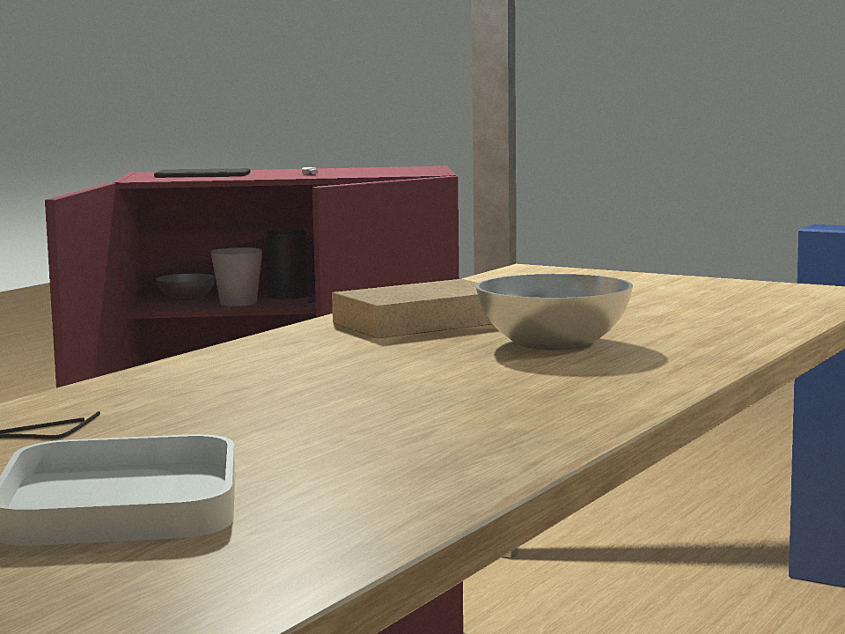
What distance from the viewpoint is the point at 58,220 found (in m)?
2.112

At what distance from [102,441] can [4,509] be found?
0.154 meters

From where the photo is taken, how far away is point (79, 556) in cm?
83.6

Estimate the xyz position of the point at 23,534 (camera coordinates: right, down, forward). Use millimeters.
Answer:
(-231, 126, 855)

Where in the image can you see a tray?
(114,482)

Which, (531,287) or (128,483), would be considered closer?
(128,483)

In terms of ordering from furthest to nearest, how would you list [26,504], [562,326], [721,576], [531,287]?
[721,576] > [531,287] > [562,326] > [26,504]

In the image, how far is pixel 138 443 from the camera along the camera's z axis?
1.008 m

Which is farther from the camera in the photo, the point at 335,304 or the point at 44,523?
the point at 335,304

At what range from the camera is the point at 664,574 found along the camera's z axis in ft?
9.842

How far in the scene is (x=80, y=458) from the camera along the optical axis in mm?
1006

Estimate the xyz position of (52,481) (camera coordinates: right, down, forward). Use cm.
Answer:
(-24.5, 10.9, 97.6)

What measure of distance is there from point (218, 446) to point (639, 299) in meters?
0.766

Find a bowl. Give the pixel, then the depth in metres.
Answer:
(554, 313), 1.346 metres

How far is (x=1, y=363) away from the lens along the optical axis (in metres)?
5.192

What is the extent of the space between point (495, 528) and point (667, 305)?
767 millimetres

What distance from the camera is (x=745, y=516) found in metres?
3.363

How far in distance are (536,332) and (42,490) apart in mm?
548

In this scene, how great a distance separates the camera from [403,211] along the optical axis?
2.321 metres
